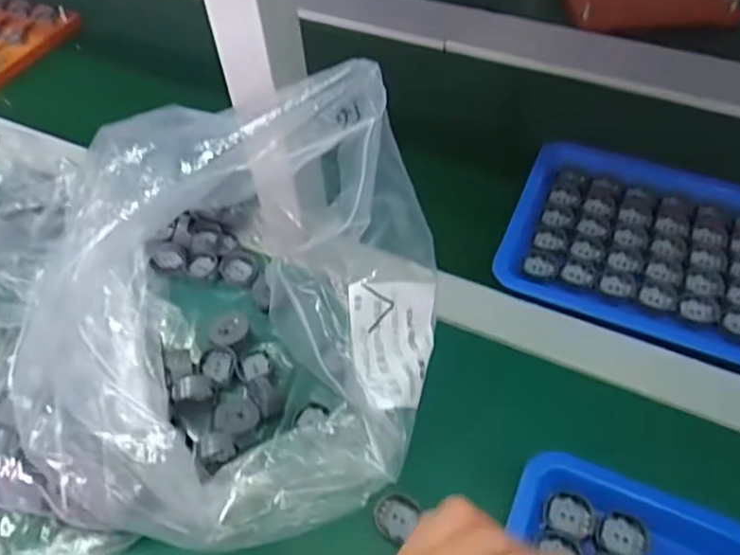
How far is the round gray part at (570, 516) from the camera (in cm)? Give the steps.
Endpoints: (545, 516), (593, 516)
Actual size ≈ 2.9 cm
Size in the image = 593 − 545 = 48 px
Focal length ≈ 620 px
Depth = focal length × actual size ÷ size in the image = 620 × 2.9 ÷ 48 = 37.5 cm
